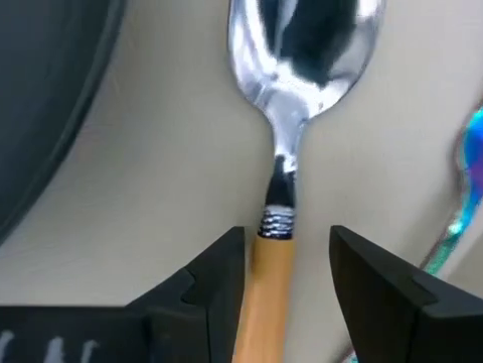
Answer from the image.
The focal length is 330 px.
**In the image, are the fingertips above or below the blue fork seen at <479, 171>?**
below

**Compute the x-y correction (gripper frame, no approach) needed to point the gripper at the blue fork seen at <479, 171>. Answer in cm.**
6.8 cm to the right, 2.0 cm up

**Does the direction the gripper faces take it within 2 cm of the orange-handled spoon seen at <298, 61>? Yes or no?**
no

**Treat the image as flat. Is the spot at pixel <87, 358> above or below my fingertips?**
below

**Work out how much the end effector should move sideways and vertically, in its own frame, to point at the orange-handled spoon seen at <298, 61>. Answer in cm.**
0.4 cm to the right, 5.6 cm up

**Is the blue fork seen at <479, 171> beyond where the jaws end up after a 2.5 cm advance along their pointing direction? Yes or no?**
no

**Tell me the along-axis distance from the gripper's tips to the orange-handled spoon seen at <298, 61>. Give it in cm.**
1.2 cm

